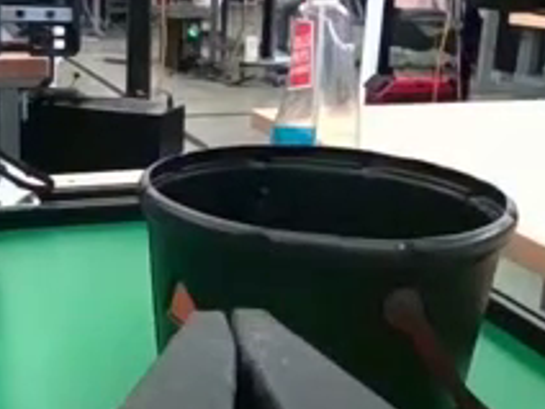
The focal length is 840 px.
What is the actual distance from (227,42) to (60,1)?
463.1cm

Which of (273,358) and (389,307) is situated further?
(389,307)

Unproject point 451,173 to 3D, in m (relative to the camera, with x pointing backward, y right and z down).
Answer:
(-0.466, 0.092, -0.016)

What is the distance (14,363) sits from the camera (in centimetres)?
48.3

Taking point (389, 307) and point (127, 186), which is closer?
point (389, 307)

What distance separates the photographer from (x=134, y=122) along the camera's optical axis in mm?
2663

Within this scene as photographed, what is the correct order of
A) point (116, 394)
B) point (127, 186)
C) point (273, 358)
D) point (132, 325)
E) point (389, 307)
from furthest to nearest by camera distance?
point (127, 186) → point (132, 325) → point (116, 394) → point (389, 307) → point (273, 358)

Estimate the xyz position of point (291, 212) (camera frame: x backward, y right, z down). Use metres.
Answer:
(-0.498, 0.009, 0.005)

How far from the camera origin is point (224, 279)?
0.354m

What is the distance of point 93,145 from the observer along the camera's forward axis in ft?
8.654

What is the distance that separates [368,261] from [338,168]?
167 millimetres

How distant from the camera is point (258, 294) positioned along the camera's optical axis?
34.9cm

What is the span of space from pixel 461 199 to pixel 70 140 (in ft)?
7.511

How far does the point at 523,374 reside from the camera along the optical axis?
538mm

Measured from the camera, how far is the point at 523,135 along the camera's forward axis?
114.5cm

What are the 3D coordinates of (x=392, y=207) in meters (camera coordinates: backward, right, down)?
(-0.487, 0.065, 0.002)

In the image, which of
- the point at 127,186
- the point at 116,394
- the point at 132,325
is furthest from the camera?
the point at 127,186

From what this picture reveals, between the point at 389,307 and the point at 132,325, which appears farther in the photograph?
the point at 132,325

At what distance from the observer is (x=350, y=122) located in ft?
2.141

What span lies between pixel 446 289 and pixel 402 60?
12.293 ft

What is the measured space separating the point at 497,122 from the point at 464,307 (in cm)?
91.8

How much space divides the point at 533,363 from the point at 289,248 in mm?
277

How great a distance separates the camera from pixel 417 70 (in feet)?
13.060
